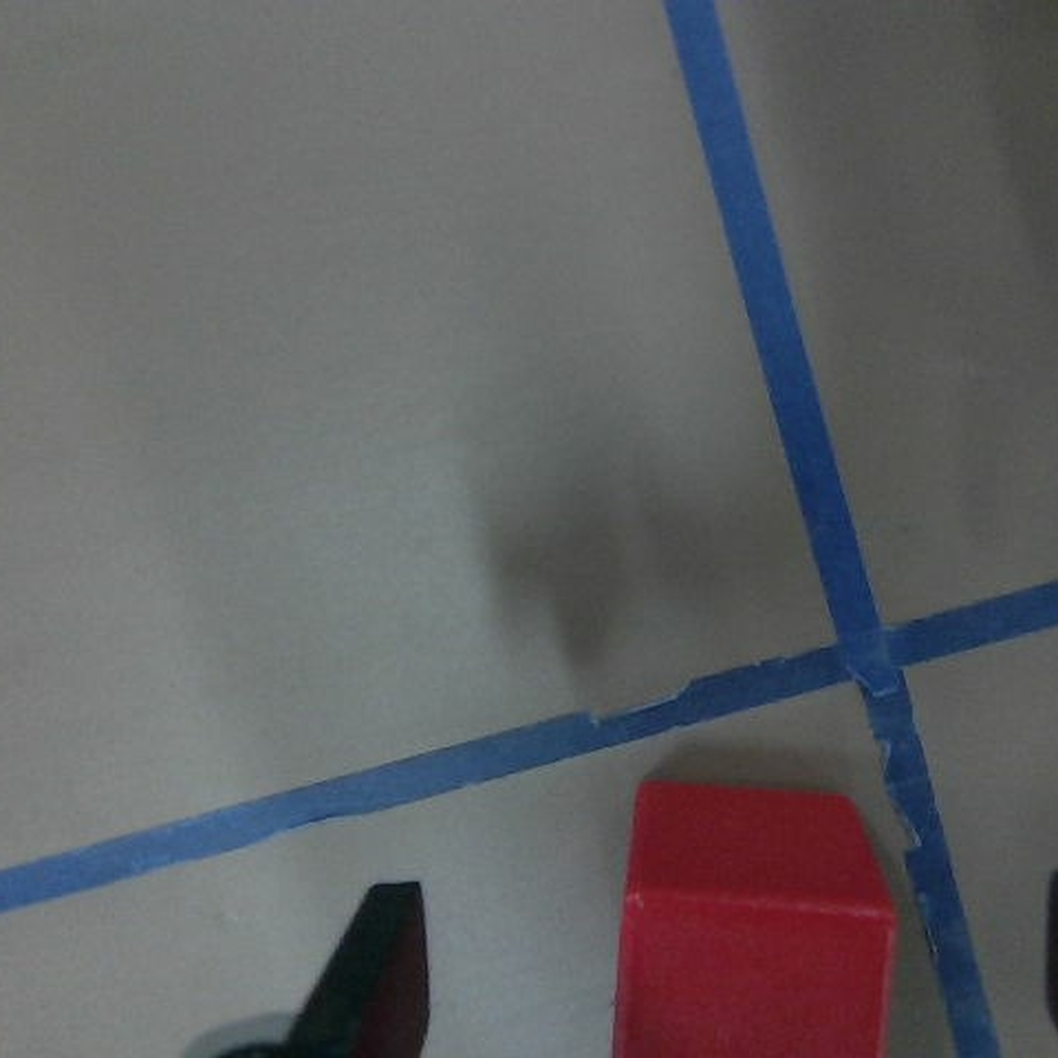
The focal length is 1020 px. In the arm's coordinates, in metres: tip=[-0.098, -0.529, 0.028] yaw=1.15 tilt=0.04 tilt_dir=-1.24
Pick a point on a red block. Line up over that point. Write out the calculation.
Red block: at (759, 904)
Where the gripper would land: (726, 877)
Error right in the picture ≈ 0.005 m
Error up in the picture ≈ -0.003 m
Picture right, in the arm's axes = (cos(yaw), sin(yaw)) = (cos(1.15), sin(1.15)) = (0.408, 0.913)
Picture up, in the arm's axes = (-sin(yaw), cos(yaw)) = (-0.913, 0.408)
Move = error right × picture right + error up × picture up = 0.005 × (0.408, 0.913) + (-0.003) × (-0.913, 0.408) = (0.005, 0.003) m
Goal = tip + move = (-0.098, -0.529) + (0.005, 0.003) = (-0.093, -0.526) m
Length of the move = √(0.005² + 0.003²) = 0.006 m
Lined up already (within 0.02 m)? 0.006 < 0.02, so yes
